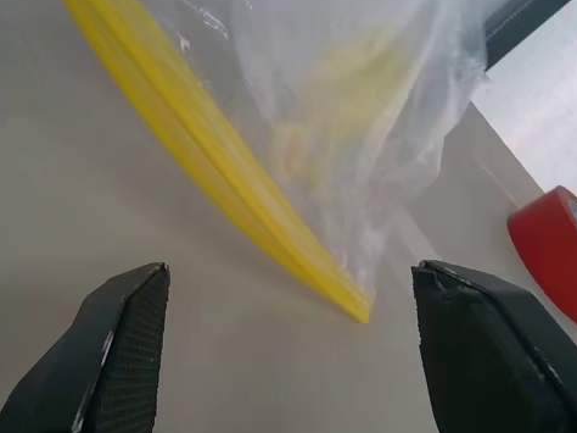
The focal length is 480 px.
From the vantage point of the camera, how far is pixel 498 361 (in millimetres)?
69

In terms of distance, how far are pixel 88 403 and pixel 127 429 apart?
1.3 centimetres

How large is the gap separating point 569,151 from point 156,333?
872 mm

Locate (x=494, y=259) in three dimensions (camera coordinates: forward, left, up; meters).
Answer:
(0.356, -0.147, -0.031)

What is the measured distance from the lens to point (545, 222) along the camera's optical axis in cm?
39.5

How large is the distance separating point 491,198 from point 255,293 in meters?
0.342

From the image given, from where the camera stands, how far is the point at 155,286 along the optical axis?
88 mm

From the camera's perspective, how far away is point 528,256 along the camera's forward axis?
15.49 inches

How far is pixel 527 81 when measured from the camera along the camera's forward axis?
82.8cm

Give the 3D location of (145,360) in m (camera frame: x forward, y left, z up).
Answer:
(0.078, 0.024, -0.024)

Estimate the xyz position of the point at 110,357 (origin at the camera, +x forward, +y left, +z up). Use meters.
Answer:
(0.063, 0.024, -0.019)

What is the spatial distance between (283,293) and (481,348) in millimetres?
99

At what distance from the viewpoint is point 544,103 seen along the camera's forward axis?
2.689 feet

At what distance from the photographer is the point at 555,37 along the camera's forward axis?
2.642 feet

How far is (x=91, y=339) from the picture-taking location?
0.066m

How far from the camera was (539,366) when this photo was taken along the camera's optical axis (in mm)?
64
